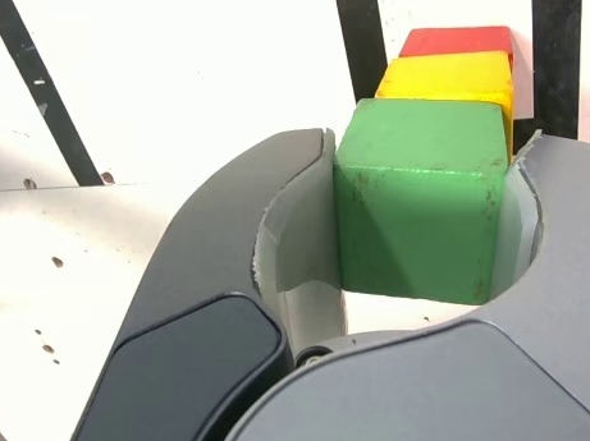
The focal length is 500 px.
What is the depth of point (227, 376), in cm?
6.4
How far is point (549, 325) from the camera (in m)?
0.06
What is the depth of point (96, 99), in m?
0.28
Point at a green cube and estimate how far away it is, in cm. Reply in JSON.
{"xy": [420, 165], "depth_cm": 11.1}
